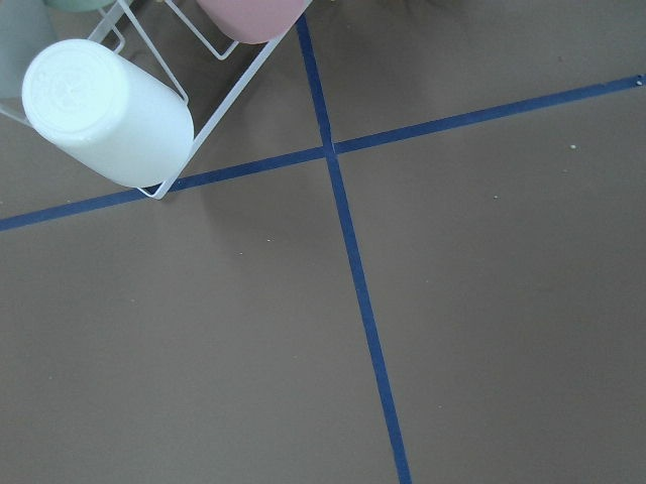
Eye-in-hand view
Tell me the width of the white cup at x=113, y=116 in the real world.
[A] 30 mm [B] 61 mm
[B] 61 mm
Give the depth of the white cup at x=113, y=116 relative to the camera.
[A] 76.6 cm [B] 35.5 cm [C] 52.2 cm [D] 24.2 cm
[D] 24.2 cm
